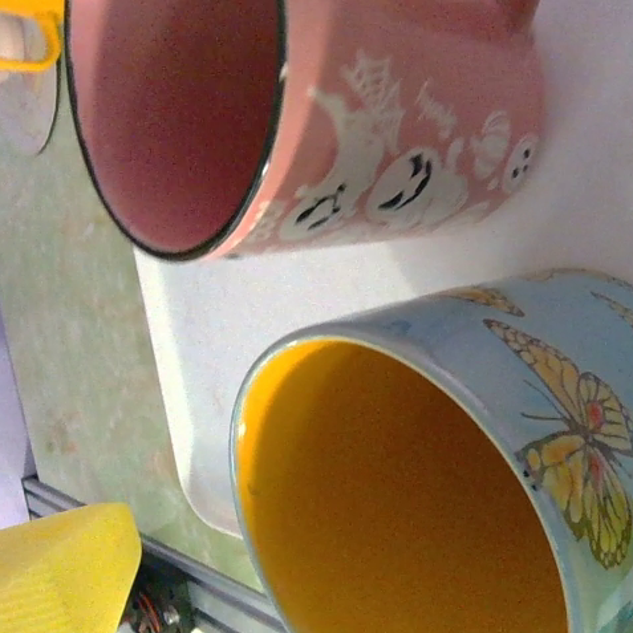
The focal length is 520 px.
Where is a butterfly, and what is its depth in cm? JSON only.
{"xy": [572, 463], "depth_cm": 8.4}
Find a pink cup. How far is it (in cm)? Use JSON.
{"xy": [287, 125], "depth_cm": 9.1}
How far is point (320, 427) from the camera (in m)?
0.115
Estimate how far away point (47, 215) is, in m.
0.474
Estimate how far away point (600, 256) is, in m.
0.170
